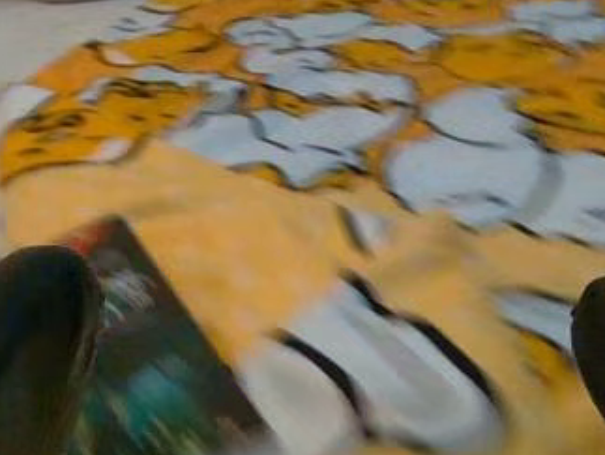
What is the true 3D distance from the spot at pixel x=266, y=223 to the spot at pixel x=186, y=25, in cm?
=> 56.8
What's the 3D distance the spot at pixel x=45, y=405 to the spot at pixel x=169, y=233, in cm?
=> 31.1
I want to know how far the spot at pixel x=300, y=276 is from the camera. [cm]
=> 33.9
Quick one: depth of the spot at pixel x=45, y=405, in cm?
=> 8.0
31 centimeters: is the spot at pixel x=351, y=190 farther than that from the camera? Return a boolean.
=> true
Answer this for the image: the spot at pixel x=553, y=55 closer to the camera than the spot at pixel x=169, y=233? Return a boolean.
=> false
